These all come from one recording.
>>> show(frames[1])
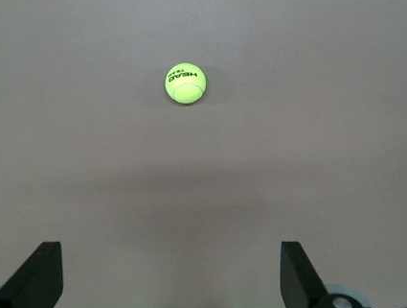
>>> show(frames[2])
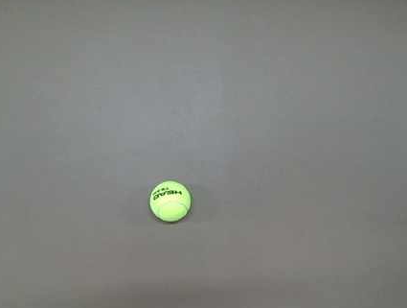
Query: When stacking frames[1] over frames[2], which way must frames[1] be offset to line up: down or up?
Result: down
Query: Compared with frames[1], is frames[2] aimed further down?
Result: no
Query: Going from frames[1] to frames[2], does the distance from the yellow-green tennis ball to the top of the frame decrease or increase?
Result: increase
